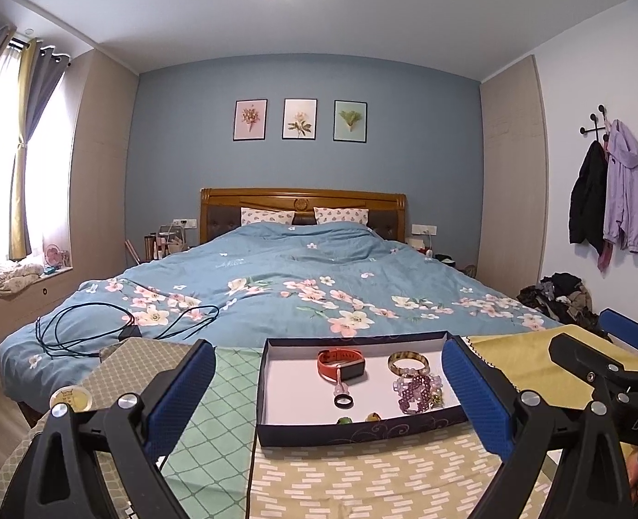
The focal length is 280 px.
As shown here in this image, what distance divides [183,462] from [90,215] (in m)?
2.60

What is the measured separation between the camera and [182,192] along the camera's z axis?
2.41 metres

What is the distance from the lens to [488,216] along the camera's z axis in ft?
7.83

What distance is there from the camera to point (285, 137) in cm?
235.5

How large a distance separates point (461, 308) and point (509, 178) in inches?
74.11

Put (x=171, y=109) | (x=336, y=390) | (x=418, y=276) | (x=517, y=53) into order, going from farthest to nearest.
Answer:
(x=171, y=109) > (x=517, y=53) > (x=418, y=276) > (x=336, y=390)

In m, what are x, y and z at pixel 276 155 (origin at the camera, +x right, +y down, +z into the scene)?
(-0.381, -0.923, 2.382)

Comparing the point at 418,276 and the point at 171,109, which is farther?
the point at 171,109

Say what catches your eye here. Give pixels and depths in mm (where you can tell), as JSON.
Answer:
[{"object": "dark tray", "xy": [352, 435], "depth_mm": 237}, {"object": "orange watch", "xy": [340, 363]}, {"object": "patterned cloth", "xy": [371, 492], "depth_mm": 177}]

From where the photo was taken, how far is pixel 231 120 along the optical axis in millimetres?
2310

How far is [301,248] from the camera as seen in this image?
173.3 cm

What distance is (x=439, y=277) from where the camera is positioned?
128.2cm

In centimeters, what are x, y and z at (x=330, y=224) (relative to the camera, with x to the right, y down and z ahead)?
(9.0, -26.7, 217.2)

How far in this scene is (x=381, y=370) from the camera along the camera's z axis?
379 mm

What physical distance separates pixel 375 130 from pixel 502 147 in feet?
4.02

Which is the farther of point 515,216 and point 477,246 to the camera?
point 477,246

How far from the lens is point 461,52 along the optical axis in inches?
70.25

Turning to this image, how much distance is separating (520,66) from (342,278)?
2454 mm
